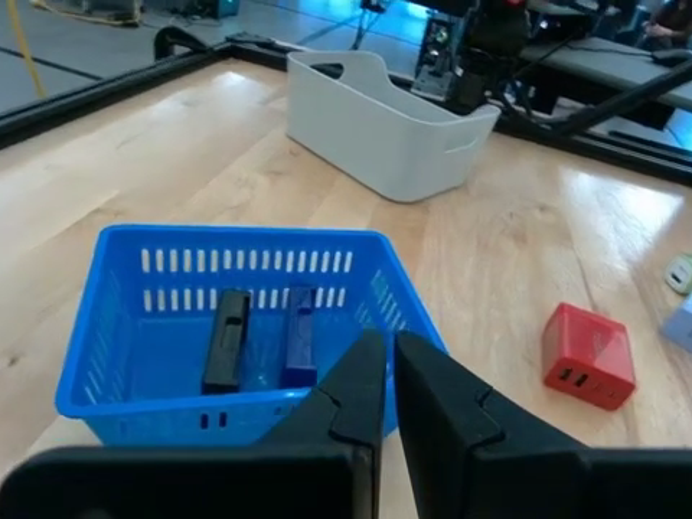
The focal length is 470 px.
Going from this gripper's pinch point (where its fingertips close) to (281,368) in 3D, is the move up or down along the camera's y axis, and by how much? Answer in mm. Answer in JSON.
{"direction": "down", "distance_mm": 33}

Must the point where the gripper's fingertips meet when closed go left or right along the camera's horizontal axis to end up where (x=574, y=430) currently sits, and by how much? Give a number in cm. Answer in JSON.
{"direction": "right", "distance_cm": 12.1}

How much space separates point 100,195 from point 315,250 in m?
0.199

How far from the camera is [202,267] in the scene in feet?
0.845

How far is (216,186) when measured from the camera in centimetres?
40.4

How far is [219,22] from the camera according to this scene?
4437 mm

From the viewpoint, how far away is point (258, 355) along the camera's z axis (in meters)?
0.258

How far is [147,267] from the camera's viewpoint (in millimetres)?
248

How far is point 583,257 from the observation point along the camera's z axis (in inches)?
16.88

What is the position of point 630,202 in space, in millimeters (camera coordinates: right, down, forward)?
(343, -69, 562)

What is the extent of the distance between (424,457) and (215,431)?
0.127m

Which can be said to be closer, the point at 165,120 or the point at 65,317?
the point at 65,317

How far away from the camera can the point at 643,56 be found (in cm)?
113.7

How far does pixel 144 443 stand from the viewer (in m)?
0.179

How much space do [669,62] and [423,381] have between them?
4.282ft

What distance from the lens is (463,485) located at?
6.2 centimetres

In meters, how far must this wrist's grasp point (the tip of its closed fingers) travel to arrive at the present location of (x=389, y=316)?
0.146

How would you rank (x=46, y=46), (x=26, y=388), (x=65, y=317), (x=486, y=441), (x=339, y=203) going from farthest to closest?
(x=46, y=46) → (x=339, y=203) → (x=65, y=317) → (x=26, y=388) → (x=486, y=441)

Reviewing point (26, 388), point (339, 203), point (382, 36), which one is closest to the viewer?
point (26, 388)

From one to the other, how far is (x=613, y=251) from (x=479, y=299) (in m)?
0.192

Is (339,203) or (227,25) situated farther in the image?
(227,25)

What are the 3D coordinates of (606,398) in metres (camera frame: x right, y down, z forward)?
(0.155, 0.083, 0.276)

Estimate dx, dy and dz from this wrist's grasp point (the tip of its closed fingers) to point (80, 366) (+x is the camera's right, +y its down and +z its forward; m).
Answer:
(-0.106, 0.019, 0.058)

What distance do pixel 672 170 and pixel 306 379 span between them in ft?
2.186

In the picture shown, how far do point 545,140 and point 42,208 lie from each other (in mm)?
626

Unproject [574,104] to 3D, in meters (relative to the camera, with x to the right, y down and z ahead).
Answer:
(0.453, -0.307, 0.926)

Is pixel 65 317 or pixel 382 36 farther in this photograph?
pixel 382 36
